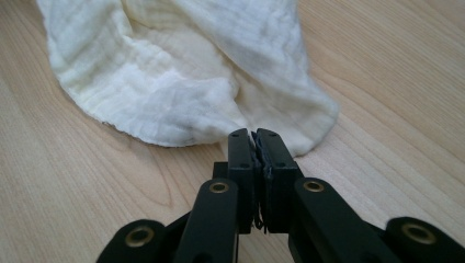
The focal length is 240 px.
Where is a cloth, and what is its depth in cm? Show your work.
Location: (181, 70)
Endpoints: (57, 78), (309, 78)
Apparent span = 309 - 57 = 252 px
True span ~ 13.3 cm
Depth = focal length * true span / apparent span = 240 * 13.3 / 252 = 12.7 cm
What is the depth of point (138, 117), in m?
0.11
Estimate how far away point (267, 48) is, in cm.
11.2
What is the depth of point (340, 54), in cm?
15.7
